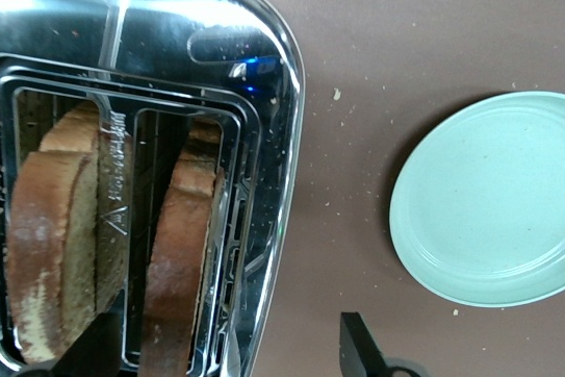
**Question:** Compared with the jaws, is the toaster on the left or the right?
**Answer:** Left

**Question:** left or right of the jaws: the mint-green plate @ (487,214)
**Answer:** Right

**Question:** For alignment with the bread slice @ (182,231), would you move the gripper left or right?
**Answer:** Left

